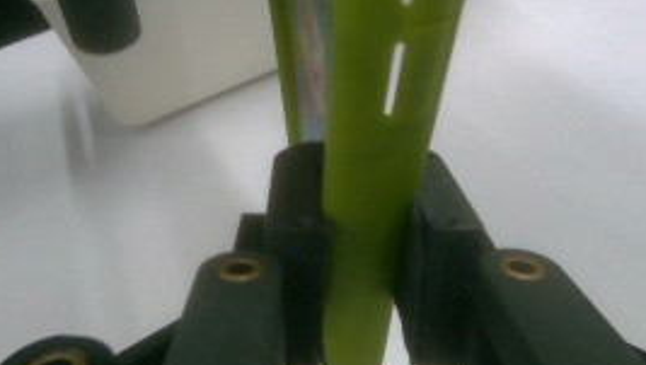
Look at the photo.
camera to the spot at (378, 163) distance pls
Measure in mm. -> 78 mm
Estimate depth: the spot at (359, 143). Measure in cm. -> 7.6 cm
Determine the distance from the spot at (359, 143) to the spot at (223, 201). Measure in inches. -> 7.7 in
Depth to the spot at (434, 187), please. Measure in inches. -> 3.5 in
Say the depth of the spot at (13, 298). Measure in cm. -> 24.8 cm
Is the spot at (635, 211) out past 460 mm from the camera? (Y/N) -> N
